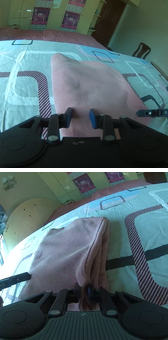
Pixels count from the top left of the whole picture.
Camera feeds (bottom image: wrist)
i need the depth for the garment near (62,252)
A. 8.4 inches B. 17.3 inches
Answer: A.
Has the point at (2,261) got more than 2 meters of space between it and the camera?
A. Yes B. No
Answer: B.
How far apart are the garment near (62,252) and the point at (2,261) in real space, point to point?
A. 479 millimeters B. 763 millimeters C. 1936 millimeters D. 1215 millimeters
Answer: D.
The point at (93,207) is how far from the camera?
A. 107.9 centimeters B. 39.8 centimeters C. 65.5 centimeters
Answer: B.
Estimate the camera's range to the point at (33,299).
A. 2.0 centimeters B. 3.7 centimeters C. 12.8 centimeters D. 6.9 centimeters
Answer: D.
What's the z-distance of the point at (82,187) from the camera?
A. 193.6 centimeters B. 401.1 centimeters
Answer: A.
